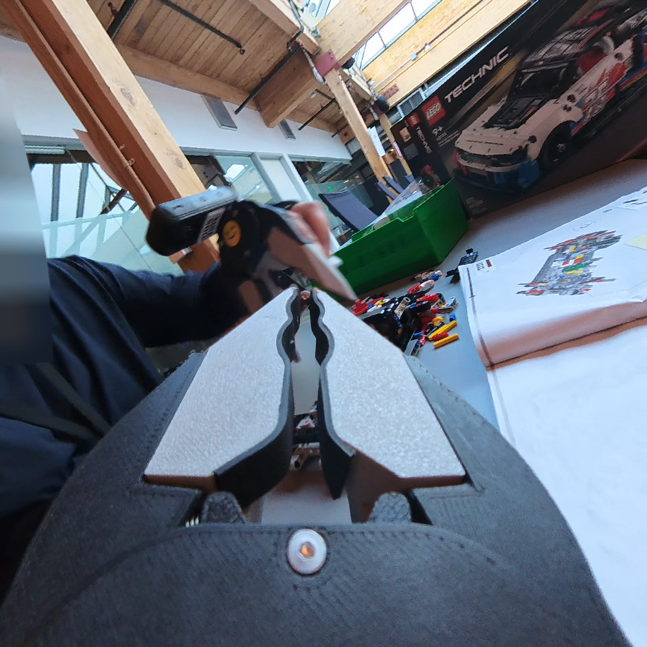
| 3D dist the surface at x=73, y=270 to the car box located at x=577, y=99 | 768 millimetres |
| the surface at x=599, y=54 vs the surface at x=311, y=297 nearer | the surface at x=311, y=297 |
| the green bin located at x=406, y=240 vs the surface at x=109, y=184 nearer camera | the green bin located at x=406, y=240 |
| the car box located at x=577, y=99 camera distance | 525 millimetres |
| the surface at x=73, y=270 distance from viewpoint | 417 millimetres |
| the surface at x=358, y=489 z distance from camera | 71 millimetres |
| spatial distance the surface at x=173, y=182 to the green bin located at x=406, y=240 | 869 millimetres |
